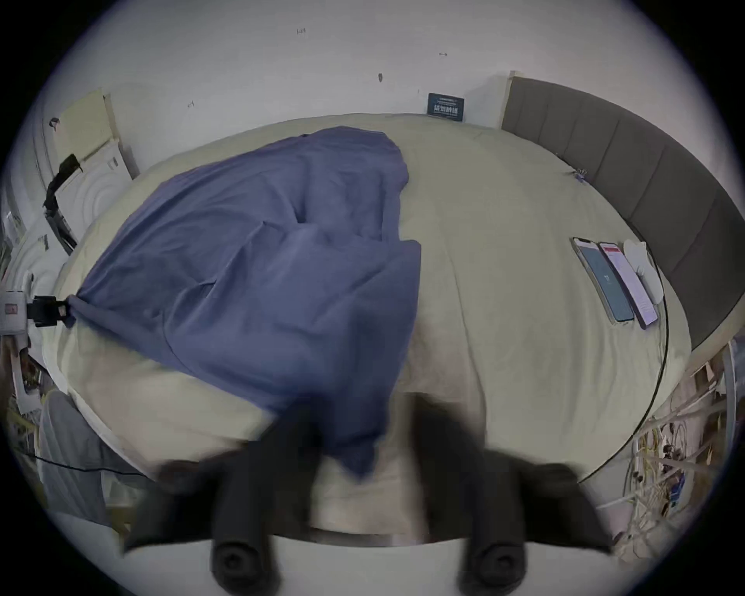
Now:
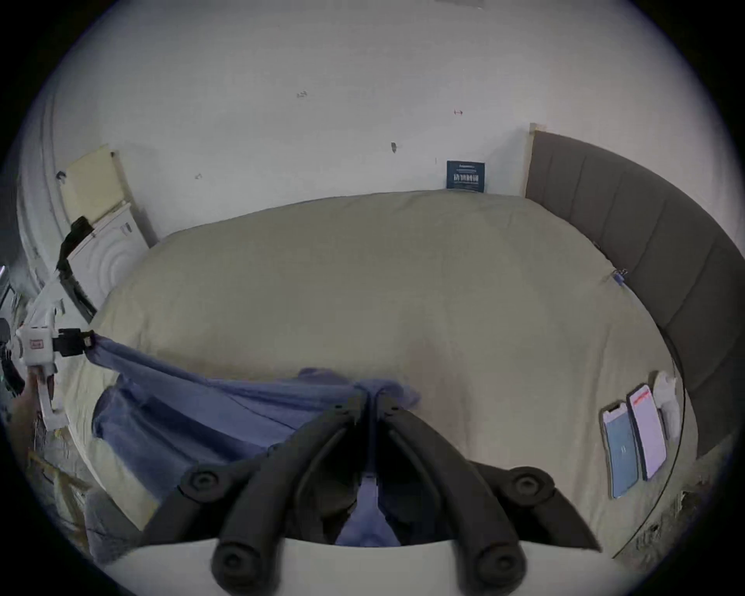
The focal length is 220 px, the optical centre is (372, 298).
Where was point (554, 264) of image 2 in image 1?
[517, 156]
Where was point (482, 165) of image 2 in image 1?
[462, 100]
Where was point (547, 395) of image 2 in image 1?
[512, 206]
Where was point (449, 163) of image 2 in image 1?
[431, 95]
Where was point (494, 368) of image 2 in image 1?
[458, 182]
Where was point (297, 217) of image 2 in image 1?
[286, 126]
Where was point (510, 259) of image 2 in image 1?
[476, 145]
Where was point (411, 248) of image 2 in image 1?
[389, 132]
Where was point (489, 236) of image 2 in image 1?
[459, 135]
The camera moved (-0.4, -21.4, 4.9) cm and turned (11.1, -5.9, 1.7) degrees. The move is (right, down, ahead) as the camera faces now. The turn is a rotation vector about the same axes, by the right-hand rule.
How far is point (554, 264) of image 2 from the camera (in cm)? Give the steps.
In image 1: (517, 156)
Lens distortion: too large to triangulate
Estimated depth ≈ 37.1 cm
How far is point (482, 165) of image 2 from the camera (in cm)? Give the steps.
In image 1: (462, 100)
Lens distortion: too large to triangulate
Estimated depth ≈ 75.8 cm
